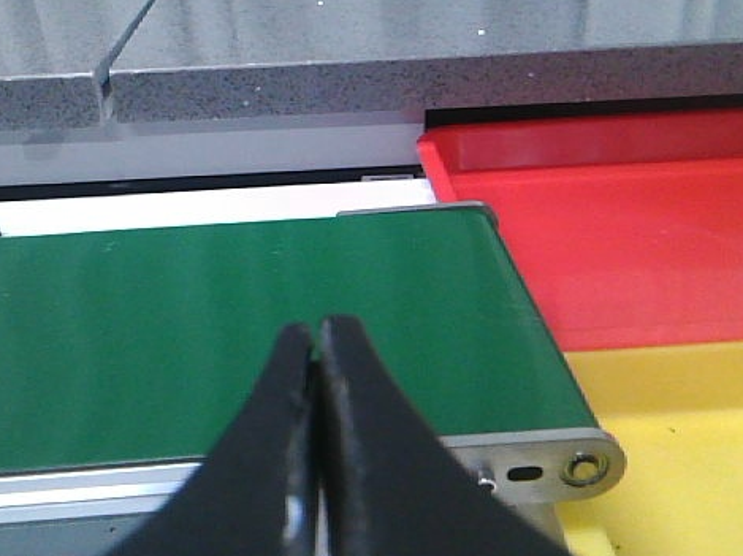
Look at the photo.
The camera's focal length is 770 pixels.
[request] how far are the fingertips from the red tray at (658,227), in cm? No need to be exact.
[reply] 42 cm.
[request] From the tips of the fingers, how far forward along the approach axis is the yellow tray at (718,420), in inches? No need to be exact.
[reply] 7 in.
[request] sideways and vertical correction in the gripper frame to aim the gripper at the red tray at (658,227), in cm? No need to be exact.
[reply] 21 cm to the right, 13 cm down.
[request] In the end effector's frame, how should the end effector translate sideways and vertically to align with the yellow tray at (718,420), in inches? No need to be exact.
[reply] 7 in to the right, 6 in down.
